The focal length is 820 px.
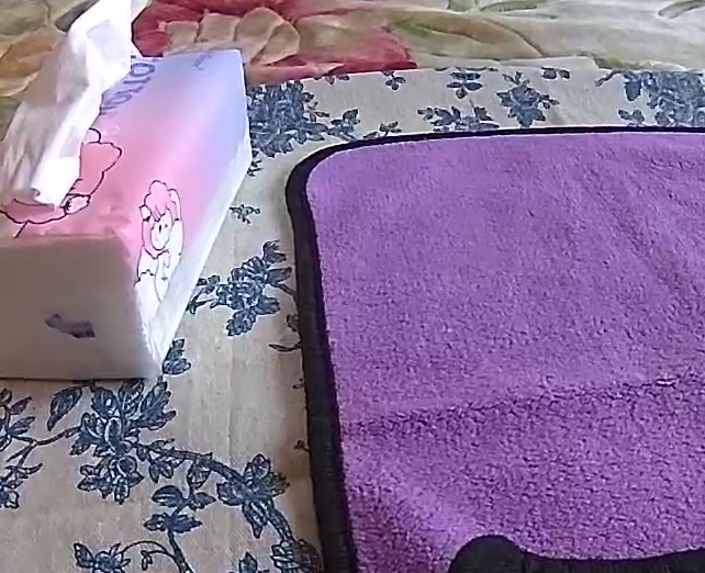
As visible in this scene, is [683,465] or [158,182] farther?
[158,182]

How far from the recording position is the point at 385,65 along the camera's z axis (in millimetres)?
531

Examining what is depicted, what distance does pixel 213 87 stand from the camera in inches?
12.34

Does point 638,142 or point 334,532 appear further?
point 638,142

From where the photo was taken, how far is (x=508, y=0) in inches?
25.32

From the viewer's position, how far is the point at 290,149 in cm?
39.0

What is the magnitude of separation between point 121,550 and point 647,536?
5.34 inches

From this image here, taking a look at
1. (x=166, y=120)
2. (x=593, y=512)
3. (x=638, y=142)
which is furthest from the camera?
(x=638, y=142)

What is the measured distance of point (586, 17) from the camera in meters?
0.609

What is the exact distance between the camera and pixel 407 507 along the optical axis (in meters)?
0.201

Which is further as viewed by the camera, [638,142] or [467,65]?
[467,65]

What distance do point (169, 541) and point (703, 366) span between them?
167 millimetres

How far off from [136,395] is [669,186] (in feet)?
0.778

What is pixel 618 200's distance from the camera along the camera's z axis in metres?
0.329

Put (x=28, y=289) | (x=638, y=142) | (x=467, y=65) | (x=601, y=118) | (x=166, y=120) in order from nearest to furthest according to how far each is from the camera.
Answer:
(x=28, y=289) → (x=166, y=120) → (x=638, y=142) → (x=601, y=118) → (x=467, y=65)

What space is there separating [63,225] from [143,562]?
9.9 centimetres

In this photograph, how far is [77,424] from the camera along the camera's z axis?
0.240m

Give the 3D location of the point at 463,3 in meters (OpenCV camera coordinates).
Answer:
(0.084, -0.235, 0.644)

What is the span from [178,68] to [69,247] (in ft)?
0.406

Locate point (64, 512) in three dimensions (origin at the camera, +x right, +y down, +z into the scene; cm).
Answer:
(-8.2, 5.9, 21.1)

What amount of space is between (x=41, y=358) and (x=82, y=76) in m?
0.091

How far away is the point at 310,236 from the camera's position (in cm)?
31.4

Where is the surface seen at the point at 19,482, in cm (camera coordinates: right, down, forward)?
(-9.9, 5.3, 22.1)
